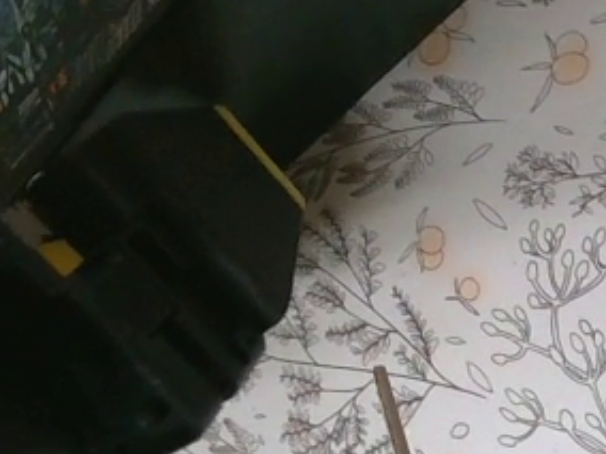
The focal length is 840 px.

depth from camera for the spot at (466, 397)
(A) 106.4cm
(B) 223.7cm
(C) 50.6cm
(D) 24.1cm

(D) 24.1cm

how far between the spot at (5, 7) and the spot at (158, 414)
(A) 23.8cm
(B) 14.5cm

(B) 14.5cm

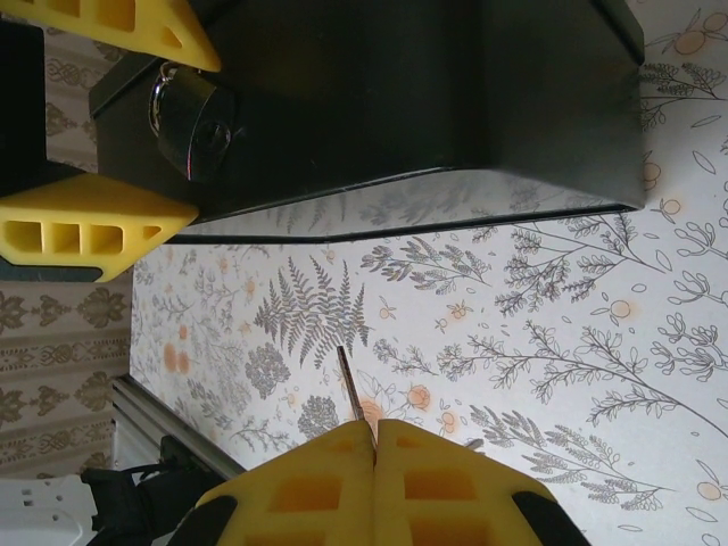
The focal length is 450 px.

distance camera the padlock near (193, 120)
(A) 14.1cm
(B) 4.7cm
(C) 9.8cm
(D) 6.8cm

(A) 14.1cm

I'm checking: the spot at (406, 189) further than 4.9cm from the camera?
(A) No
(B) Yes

(B) Yes

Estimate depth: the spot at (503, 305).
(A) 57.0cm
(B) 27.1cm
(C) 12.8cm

(B) 27.1cm

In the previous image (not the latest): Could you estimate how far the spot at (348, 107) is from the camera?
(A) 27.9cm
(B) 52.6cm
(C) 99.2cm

(A) 27.9cm

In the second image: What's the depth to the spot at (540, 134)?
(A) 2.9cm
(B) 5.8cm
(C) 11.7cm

(C) 11.7cm

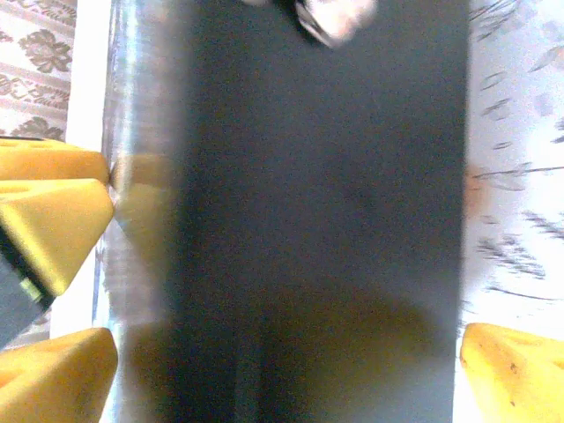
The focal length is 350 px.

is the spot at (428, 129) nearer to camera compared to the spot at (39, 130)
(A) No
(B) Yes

(B) Yes

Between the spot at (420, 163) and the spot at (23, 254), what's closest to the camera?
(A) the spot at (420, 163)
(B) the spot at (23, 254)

(B) the spot at (23, 254)

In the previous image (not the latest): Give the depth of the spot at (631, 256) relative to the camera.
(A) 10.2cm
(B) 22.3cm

(B) 22.3cm

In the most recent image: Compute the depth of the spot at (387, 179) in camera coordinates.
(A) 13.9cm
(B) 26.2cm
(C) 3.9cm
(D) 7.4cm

(A) 13.9cm

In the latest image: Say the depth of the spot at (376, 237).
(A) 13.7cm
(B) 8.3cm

(A) 13.7cm

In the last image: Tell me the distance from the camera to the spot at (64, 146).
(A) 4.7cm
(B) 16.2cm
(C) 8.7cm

(B) 16.2cm

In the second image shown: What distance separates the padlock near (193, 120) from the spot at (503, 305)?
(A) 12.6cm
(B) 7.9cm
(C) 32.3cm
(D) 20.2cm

(D) 20.2cm

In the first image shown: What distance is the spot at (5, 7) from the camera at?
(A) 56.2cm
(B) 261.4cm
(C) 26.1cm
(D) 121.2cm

(C) 26.1cm

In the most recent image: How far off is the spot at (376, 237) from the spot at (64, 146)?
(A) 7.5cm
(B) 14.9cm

(B) 14.9cm

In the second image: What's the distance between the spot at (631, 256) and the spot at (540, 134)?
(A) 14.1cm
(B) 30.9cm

(A) 14.1cm

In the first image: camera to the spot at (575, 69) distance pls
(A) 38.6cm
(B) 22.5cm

(B) 22.5cm

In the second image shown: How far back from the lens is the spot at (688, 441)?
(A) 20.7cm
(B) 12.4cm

(A) 20.7cm

